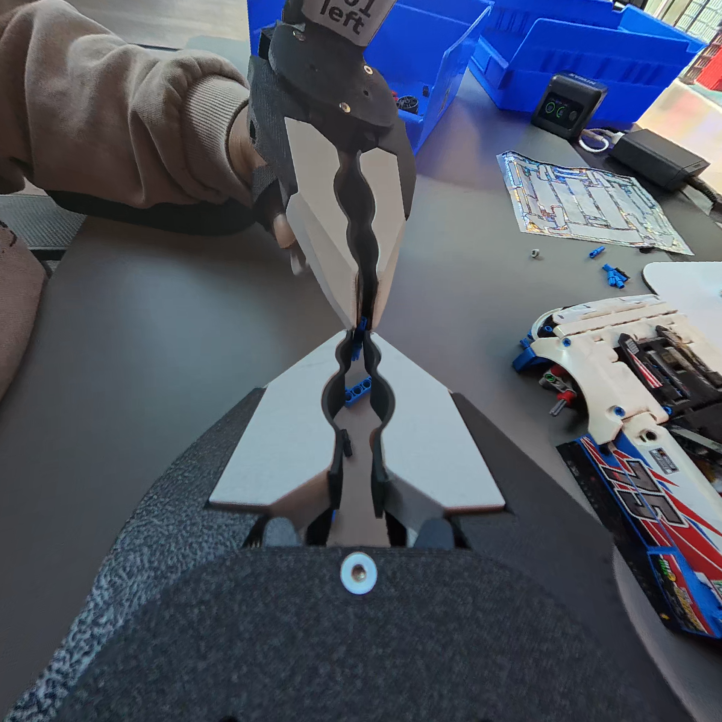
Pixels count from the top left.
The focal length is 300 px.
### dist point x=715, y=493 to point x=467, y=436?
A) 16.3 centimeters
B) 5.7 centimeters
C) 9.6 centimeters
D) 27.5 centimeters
A

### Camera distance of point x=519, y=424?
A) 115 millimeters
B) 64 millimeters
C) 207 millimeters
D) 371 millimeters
C

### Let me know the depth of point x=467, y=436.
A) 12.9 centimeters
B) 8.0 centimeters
B

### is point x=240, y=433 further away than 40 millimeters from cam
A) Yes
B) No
A

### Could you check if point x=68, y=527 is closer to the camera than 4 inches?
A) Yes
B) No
B

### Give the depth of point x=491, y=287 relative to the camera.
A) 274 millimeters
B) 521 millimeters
A

